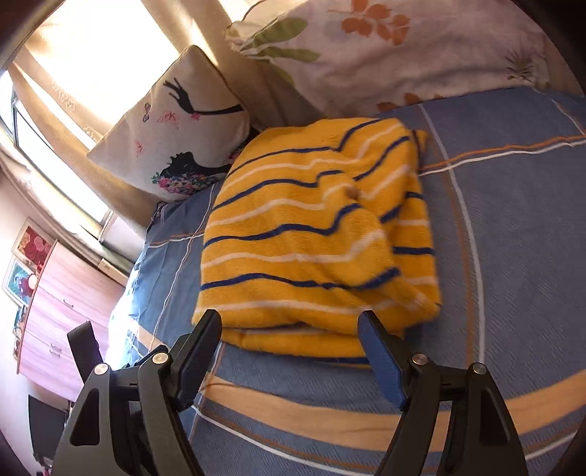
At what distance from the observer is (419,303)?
0.092 m

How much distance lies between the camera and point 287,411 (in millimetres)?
131

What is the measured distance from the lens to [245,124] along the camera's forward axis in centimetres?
32.4

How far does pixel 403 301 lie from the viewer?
0.315 ft

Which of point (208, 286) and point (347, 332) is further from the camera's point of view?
point (208, 286)

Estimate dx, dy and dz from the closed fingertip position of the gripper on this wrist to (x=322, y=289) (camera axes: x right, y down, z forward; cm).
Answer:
(1.8, -1.4, 0.2)

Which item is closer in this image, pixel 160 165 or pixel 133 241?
pixel 160 165

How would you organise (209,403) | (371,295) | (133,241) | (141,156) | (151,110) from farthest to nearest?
(133,241) > (141,156) > (151,110) > (209,403) > (371,295)

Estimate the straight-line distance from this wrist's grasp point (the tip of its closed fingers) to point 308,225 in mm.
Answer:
58

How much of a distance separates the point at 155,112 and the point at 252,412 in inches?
15.53

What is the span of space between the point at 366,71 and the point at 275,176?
0.681 ft

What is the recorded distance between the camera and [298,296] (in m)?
0.137

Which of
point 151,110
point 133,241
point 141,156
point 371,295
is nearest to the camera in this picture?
point 371,295

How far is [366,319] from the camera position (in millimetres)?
97

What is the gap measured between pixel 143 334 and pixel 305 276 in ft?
1.139

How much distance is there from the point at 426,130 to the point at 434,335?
8.44 inches

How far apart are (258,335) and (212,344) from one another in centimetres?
7.4

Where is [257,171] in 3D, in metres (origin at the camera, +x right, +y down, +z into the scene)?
(-0.029, -0.072, 0.192)

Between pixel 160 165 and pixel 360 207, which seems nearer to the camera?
pixel 360 207

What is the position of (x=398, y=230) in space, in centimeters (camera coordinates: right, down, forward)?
(6.8, -1.3, 12.8)

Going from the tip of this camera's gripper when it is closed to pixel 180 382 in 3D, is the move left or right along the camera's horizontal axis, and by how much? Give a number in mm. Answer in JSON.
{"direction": "left", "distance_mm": 39}

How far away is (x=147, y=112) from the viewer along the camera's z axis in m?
0.249

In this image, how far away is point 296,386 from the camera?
140mm

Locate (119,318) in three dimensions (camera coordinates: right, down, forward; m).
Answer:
(-0.441, 0.173, 0.441)

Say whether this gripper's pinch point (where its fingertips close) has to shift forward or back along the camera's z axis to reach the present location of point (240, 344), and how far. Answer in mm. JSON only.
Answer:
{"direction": "forward", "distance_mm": 47}

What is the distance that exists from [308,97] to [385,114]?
0.393 feet

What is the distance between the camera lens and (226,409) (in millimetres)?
156
